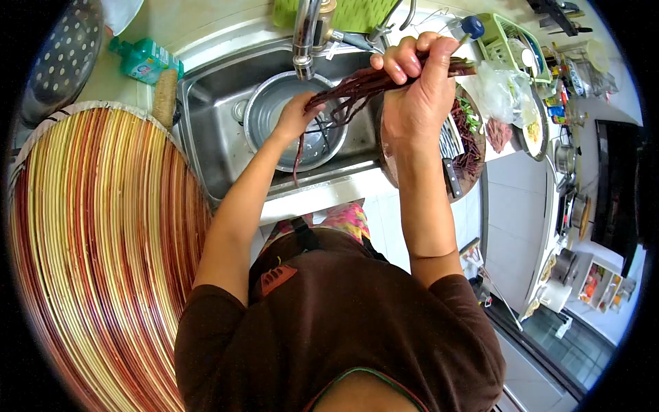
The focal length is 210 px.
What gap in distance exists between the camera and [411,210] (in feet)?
0.921

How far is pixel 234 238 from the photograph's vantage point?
0.305 m

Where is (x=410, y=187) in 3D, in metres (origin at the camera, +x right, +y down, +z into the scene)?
(0.102, -0.010, 0.253)

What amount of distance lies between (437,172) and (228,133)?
26.46 inches

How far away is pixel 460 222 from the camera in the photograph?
1.577m

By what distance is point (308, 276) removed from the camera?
304mm

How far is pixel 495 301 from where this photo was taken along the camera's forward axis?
1.275 meters

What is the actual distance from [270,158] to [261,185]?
0.193ft

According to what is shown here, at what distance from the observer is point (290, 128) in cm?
40.8

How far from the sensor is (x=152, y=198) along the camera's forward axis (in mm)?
281

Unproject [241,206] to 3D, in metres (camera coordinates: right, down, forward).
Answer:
(-0.147, 0.020, 0.331)

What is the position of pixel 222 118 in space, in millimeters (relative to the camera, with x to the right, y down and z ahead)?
(-375, -265, 634)

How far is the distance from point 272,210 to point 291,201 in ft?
0.183

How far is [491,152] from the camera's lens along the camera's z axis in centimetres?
59.2

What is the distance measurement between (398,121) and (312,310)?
0.249 m

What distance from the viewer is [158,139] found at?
295 mm
